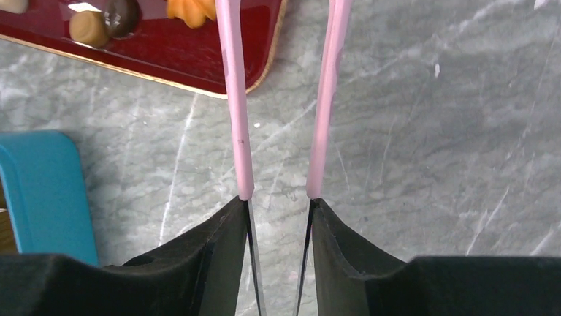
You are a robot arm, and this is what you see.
> How far back from the lens is the small ribbed tan cookie at [88, 30] in centimetres? Return JSON.
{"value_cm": 20.8}
> Distance of the red tray from the lens in centimetres? Return JSON.
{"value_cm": 22.2}
> In the real world, how wide is the small ribbed tan cookie at [88, 30] in centimetres? Return JSON.
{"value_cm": 2.3}
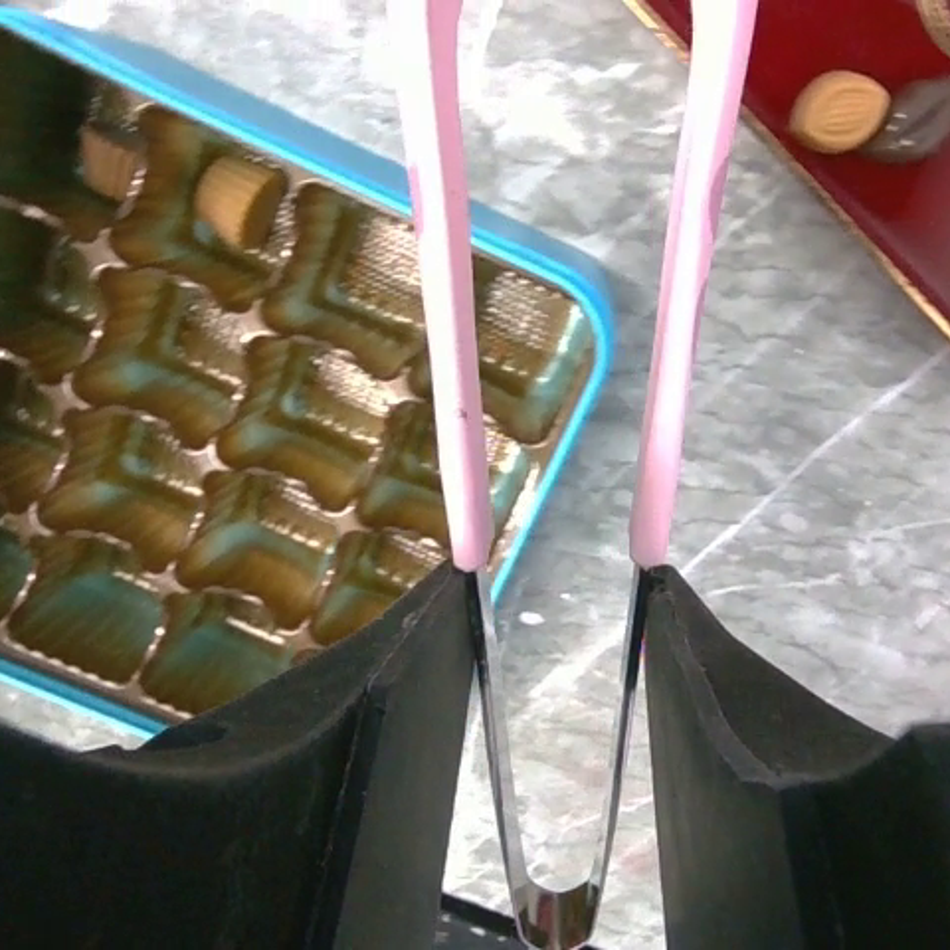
> How far back from the lens is the teal tin in centimetres? Return JSON.
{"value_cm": 28.1}
> Distance of the ridged tan cookie at [838, 113] from the lens in centimetres? Return JSON.
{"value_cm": 23.6}
> In the real world, how wide is the ridged tan cookie at [838, 113] in centimetres? Return JSON.
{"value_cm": 2.4}
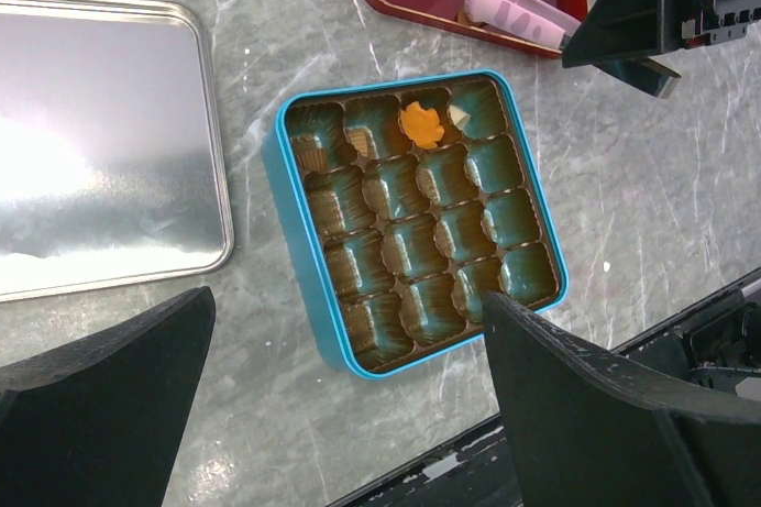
> How far back from the lens is the teal tin in centimetres? Return JSON.
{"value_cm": 33.8}
> Distance of the orange flower-shaped cookie from the lens in centimetres? Return JSON.
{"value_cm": 35.0}
> In the real world, how wide is the orange flower-shaped cookie in centimetres? Return JSON.
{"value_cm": 2.8}
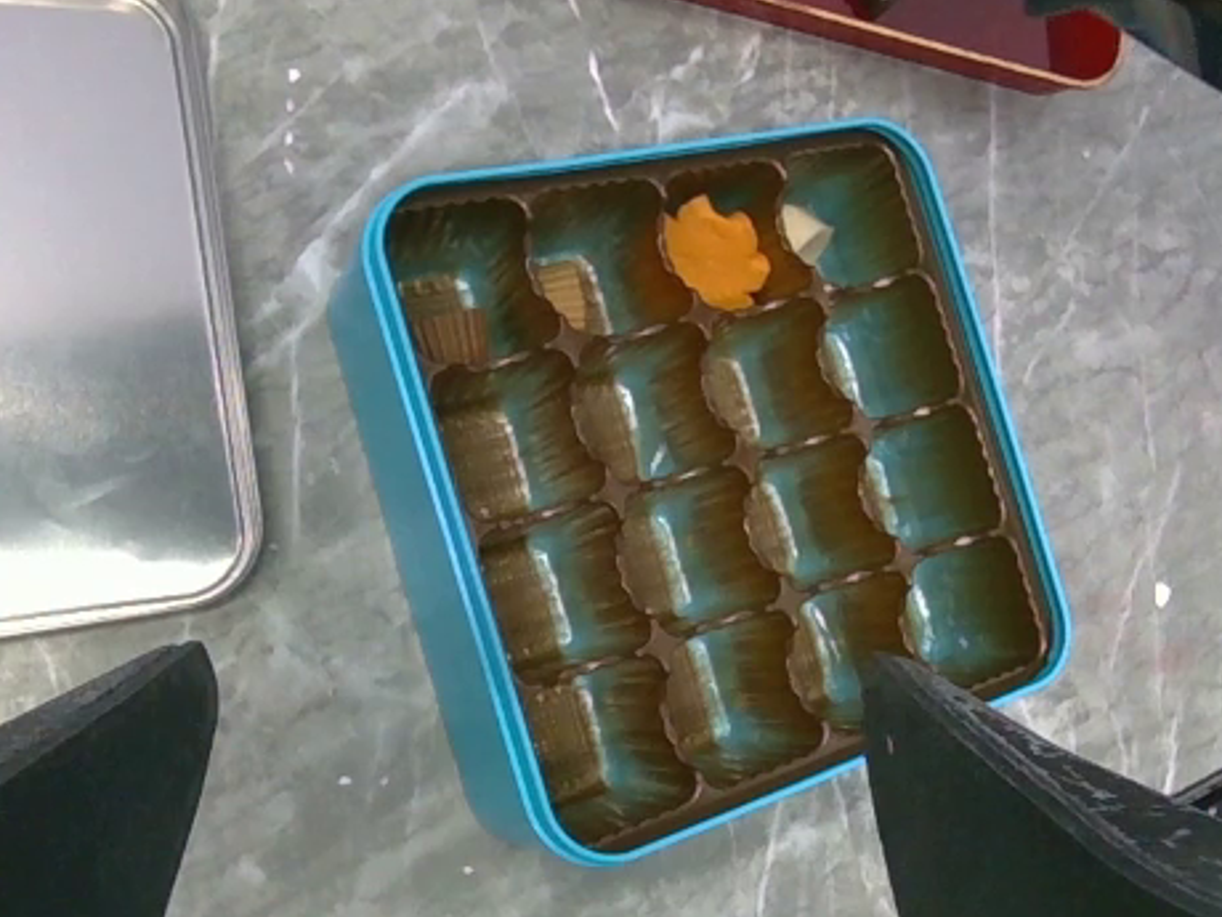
> How far back from the lens is the teal tin in centimetres? Return JSON.
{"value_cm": 35.3}
> Distance of the orange flower-shaped cookie from the lens in centimetres? Return JSON.
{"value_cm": 35.1}
> In the real world, how wide is the teal tin in centimetres? Return JSON.
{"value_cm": 19.3}
